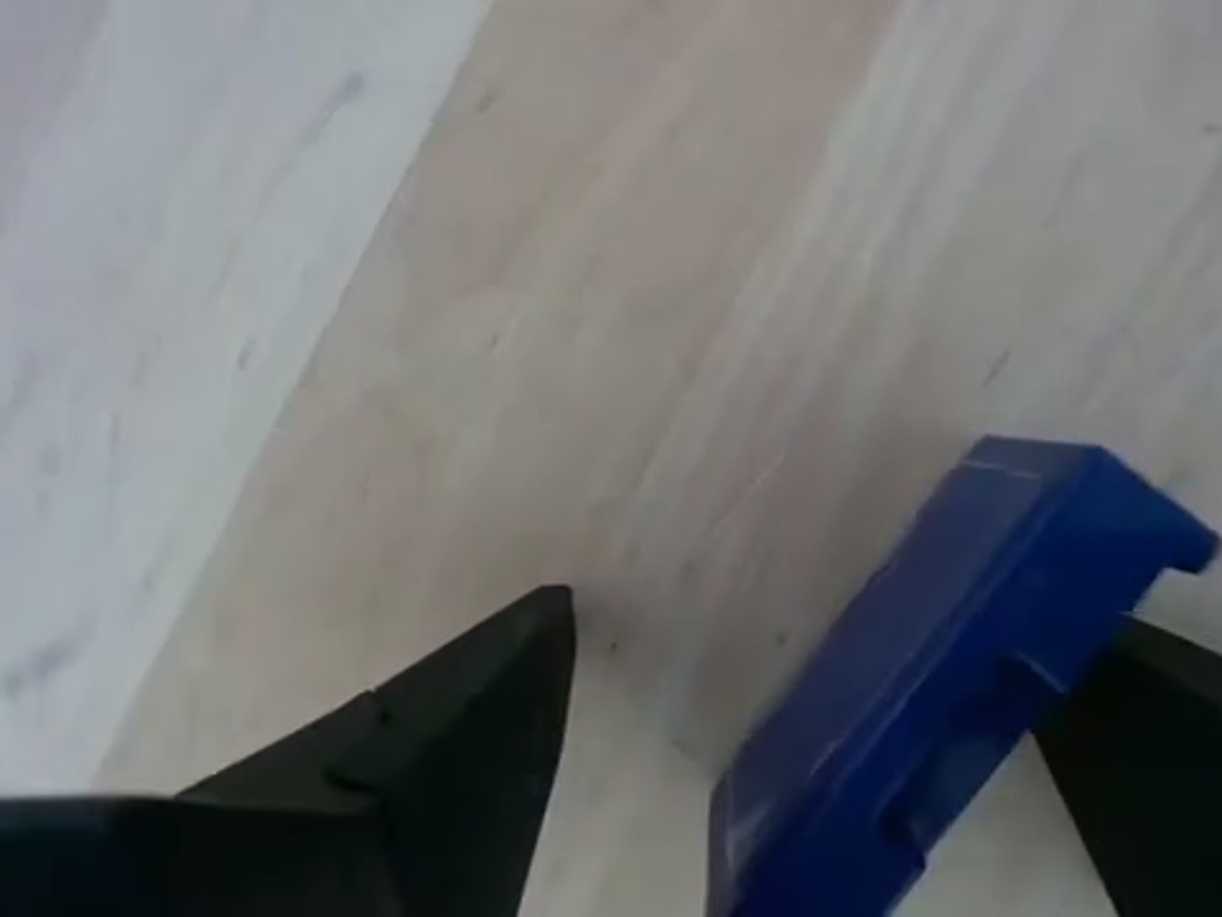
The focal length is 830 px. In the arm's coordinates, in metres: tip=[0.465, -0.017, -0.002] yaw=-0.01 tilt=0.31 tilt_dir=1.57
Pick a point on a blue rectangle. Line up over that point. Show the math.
Blue rectangle: at (948, 676)
Spot straight below the gripper: (788, 611)
Error right in the image ≈ 0.012 m
Error up in the image ≈ 0.001 m
Image right, in the arm's axes = (cos(yaw), sin(yaw)) = (cos(-0.01), sin(-0.01)) = (1.000, -0.010)
Image up, in the arm's axes = (-sin(yaw), cos(yaw)) = (0.010, 1.000)
Move = error right × image right + error up × image up = 0.012 × (1.000, -0.010) + 0.001 × (0.010, 1.000) = (0.012, 0.001) m
Target = tip + move = (0.465, -0.017) + (0.012, 0.001) = (0.477, -0.016) m
Distance to move = √(0.012² + 0.001²) = 0.012 m
Lined up before the move (within 0.02 m)? 0.012 < 0.02, so yes
